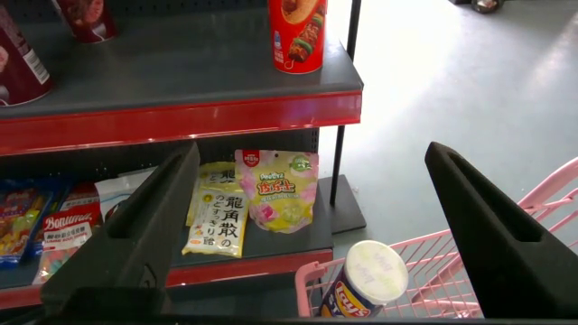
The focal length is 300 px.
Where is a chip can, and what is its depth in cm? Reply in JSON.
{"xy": [295, 14], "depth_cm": 31.7}
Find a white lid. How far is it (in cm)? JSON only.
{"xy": [376, 270], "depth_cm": 31.7}
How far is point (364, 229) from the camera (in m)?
1.335
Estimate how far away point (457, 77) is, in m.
2.189
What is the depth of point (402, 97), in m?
2.015
